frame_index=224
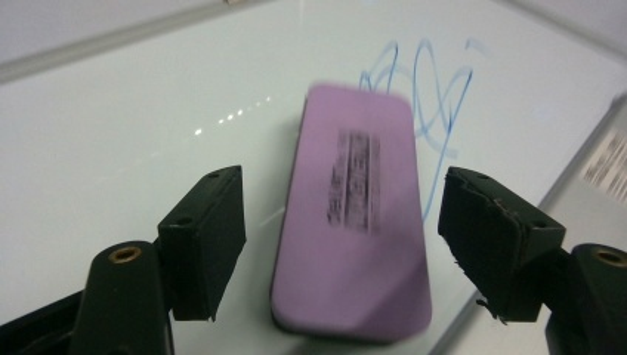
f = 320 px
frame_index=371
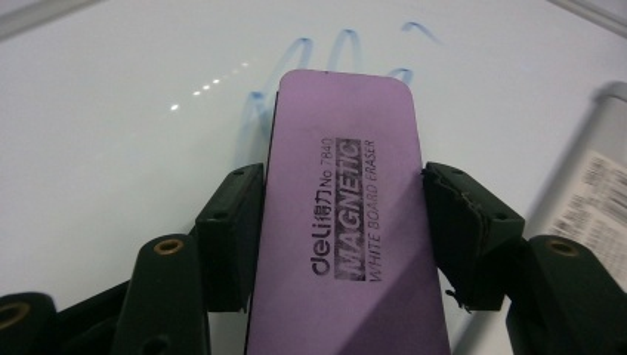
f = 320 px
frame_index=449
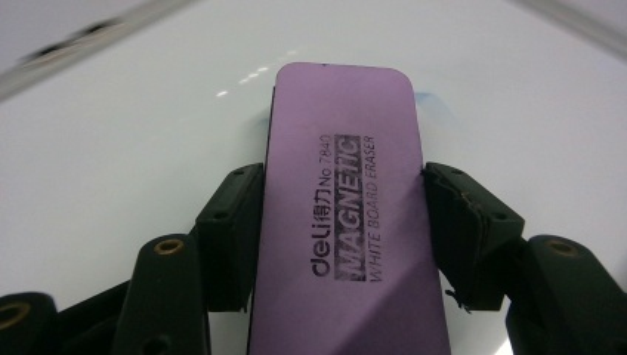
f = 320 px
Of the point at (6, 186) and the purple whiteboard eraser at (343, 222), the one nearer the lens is the purple whiteboard eraser at (343, 222).
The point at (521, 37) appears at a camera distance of 17.0 centimeters.
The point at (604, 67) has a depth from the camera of 16.0 centimeters.
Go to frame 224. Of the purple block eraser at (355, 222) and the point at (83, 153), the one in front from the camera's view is the purple block eraser at (355, 222).
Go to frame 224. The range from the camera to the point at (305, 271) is 10.6 centimeters.
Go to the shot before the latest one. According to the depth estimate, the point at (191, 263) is 6.1 centimeters from the camera.
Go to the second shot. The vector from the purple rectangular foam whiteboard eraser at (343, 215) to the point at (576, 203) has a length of 10.5 centimeters.
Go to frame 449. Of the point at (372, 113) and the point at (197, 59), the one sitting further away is the point at (197, 59).
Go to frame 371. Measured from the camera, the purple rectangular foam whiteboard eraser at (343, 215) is 8.6 centimeters away.
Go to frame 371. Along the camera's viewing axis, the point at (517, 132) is 15.6 centimeters out.
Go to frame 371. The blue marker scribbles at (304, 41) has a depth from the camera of 17.5 centimeters.
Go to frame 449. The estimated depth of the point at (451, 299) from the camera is 11.1 centimeters.
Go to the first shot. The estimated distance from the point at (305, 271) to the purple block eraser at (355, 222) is 2.6 centimeters.
